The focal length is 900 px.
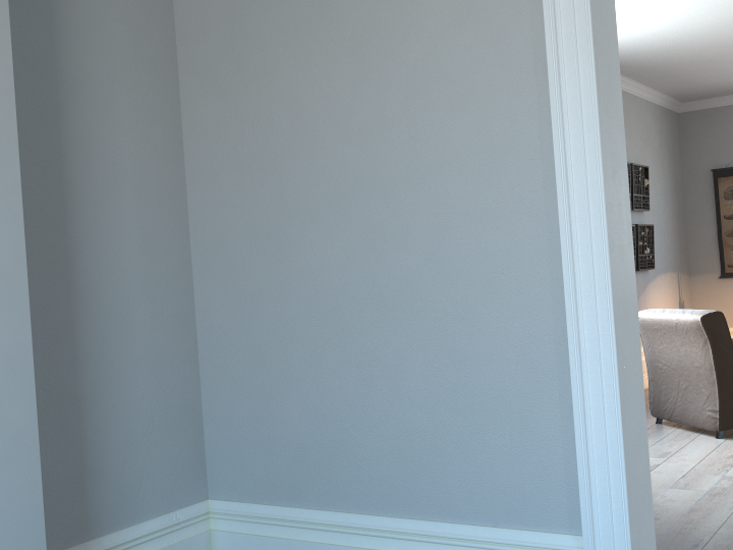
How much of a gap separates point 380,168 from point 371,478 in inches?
41.1

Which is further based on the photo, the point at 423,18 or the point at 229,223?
the point at 229,223

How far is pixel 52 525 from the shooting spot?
2935 millimetres

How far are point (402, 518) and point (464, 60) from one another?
1.50 m

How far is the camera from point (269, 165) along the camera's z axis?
327 cm

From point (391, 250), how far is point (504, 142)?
0.53 metres

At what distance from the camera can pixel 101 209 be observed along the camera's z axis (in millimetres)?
3167

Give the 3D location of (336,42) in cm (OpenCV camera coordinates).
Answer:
(-10, -79, 308)

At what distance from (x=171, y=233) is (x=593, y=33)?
5.64 ft

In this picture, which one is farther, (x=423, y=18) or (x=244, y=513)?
(x=244, y=513)

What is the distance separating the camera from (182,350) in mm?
3440

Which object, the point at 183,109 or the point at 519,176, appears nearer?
the point at 519,176

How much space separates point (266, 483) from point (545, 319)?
1.28 m

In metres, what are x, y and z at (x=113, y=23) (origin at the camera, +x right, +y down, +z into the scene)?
(-0.90, -0.90, 3.26)

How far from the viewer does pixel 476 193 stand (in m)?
2.80

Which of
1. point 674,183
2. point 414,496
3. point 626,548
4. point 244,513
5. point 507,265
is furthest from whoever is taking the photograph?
point 674,183

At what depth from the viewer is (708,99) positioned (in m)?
9.19

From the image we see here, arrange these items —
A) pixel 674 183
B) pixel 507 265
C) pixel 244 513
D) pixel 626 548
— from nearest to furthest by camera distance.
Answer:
pixel 626 548 < pixel 507 265 < pixel 244 513 < pixel 674 183

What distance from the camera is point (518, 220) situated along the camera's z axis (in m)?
2.72

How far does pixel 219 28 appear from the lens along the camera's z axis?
11.1ft

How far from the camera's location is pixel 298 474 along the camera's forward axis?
10.7ft

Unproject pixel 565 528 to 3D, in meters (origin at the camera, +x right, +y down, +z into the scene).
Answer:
(0.59, 0.75, 2.68)

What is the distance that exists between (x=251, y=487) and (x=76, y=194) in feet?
4.04
